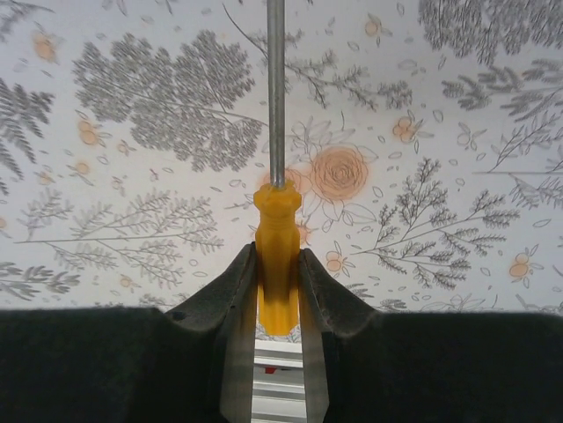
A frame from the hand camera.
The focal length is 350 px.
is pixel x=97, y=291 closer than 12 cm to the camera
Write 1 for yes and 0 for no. 0
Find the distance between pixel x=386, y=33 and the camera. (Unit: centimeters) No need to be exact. 21 cm
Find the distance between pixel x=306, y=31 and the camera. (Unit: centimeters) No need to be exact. 21 cm
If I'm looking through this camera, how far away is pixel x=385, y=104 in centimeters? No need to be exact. 22 cm
